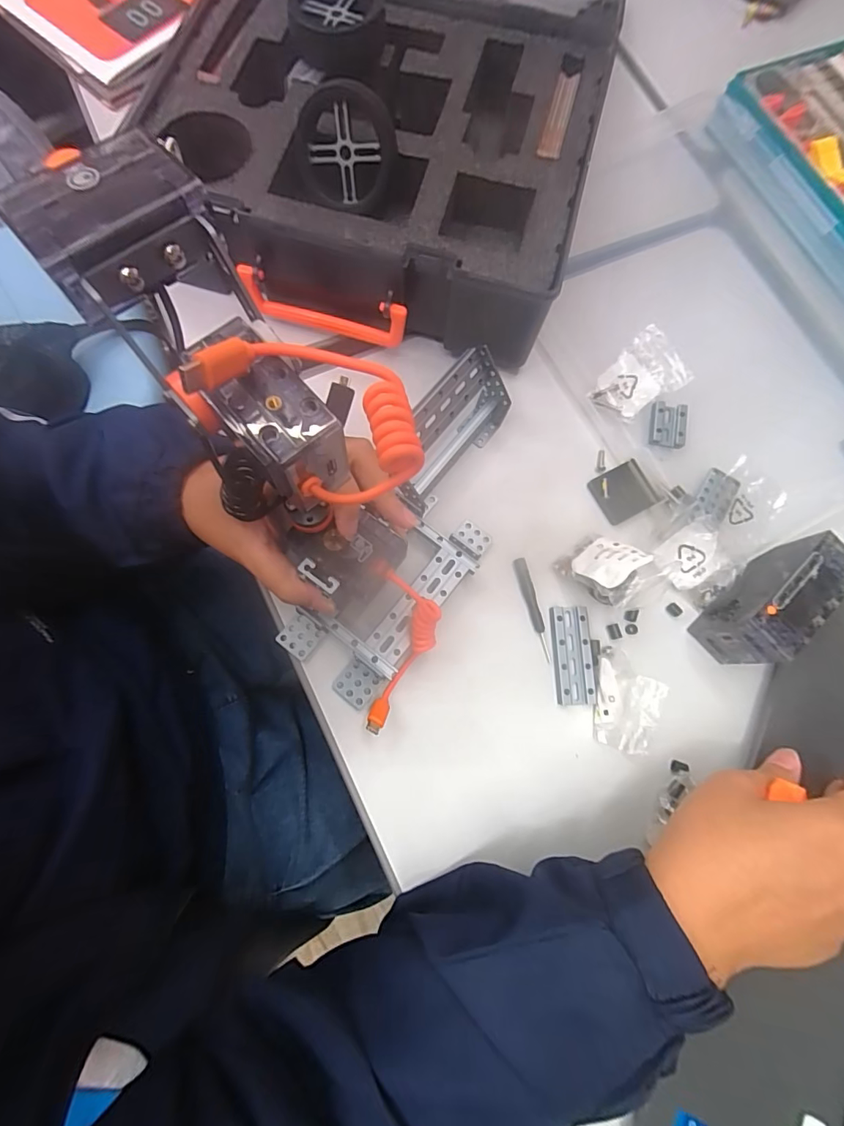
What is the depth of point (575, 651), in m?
0.304
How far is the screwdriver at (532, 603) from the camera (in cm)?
31.3
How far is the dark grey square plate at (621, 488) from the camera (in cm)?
33.7
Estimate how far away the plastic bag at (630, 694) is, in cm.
29.7
